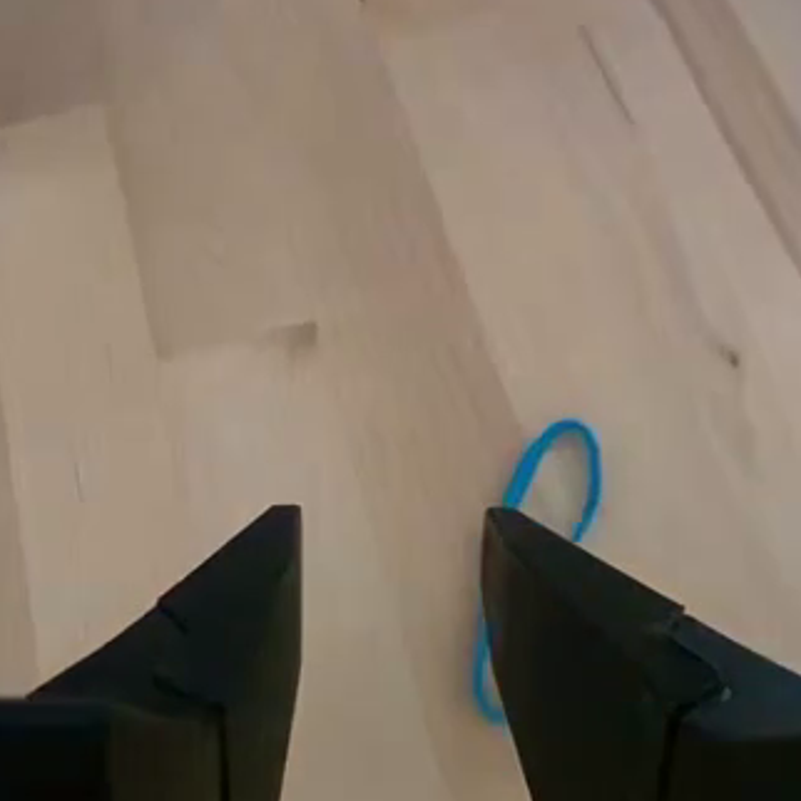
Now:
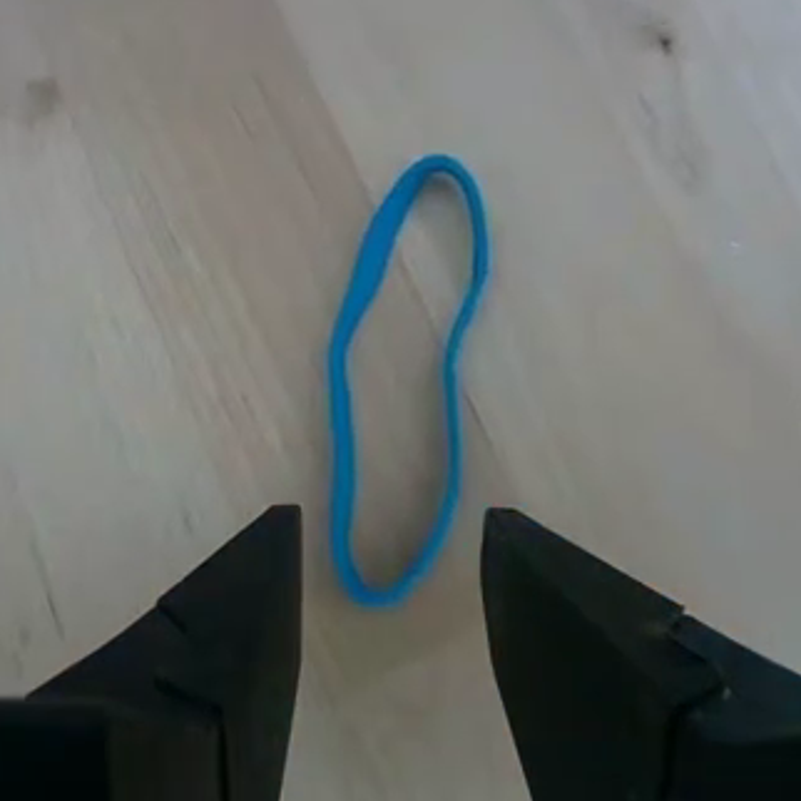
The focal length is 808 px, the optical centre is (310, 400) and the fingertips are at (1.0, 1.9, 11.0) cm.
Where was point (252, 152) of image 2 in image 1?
[444, 396]
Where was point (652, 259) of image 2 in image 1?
[715, 512]
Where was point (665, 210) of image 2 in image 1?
[726, 478]
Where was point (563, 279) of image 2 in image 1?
[651, 517]
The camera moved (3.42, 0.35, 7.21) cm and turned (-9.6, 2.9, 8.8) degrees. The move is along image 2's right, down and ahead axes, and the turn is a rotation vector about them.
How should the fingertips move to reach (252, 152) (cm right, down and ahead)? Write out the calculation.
In image 1: (444, 396)
Lens distortion: small
With the camera's turn undone = (444, 396) rotated by (9.6, -2.9, -8.8) degrees = (392, 243)
Disparity in x = 392 - 252 = 140 px
Pixels from centre = 392 - 310 = 82 px
Depth = (focal length * move right - pixels from centre * move ahead) / disparity = (808 * 3.42 - 82 * 7.21) / 140 = (2763.36 - 591.22) / 140 = 2172.14 / 140 = 15.5 cm
Right of the camera = (x - centre x) * depth / focal length = (252 - 310) * 15.5 / 808 = -1.1 cm
Down from the camera = (y - centre y) * depth / focal length = (152 - 400) * 15.5 / 808 = -4.8 cm
From the fingertips = (right, down, depth) - fingertips = (-1.1, -4.8, 15.5) - (1.0, 1.9, 11.0) = (-2.1, -6.7, 4.5) cm
Between the fingers? no
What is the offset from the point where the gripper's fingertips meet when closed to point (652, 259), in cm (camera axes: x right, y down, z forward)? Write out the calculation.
In image 1: (715, 512)
Lens distortion: small
With the camera's turn undone = (715, 512) rotated by (9.6, -2.9, -8.8) degrees = (666, 317)
Disparity in y = 317 - 259 = 58 px
Pixels from centre = 317 - 400 = -83 px
Depth = (focal length * move down - pixels from centre * move ahead) / disparity = (808 * 0.35 - (-83) * 7.21) / 58 = (282.8 - (-598.43)) / 58 = 881.23 / 58 = 15.2 cm
Right of the camera = (x - centre x) * depth / focal length = (652 - 310) * 15.2 / 808 = 6.4 cm
Down from the camera = (y - centre y) * depth / focal length = (259 - 400) * 15.2 / 808 = -2.7 cm
From the fingertips = (right, down, depth) - fingertips = (6.4, -2.7, 15.2) - (1.0, 1.9, 11.0) = (5.4, -4.6, 4.2) cm
Between the fingers? no
